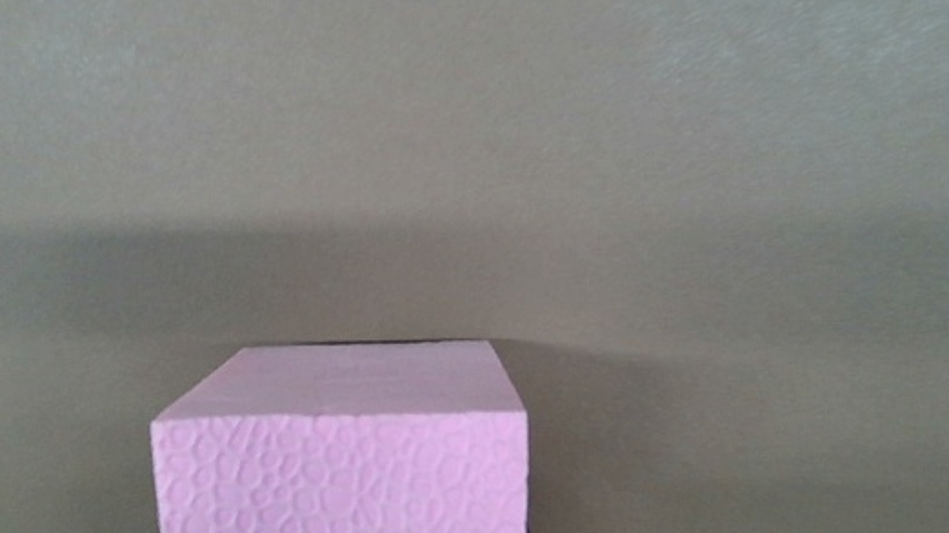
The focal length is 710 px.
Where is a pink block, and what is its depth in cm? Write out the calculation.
Pixel: (340, 482)
Edges: (160, 526), (524, 526)
Size in pixels = 524 - 160 = 364 px
True size ≈ 5.7 cm
Distance = focal length · true size / size in pixels = 710 · 5.7 / 364 = 11.1 cm
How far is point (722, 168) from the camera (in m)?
0.163
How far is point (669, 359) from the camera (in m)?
0.173
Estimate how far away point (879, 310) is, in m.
0.164
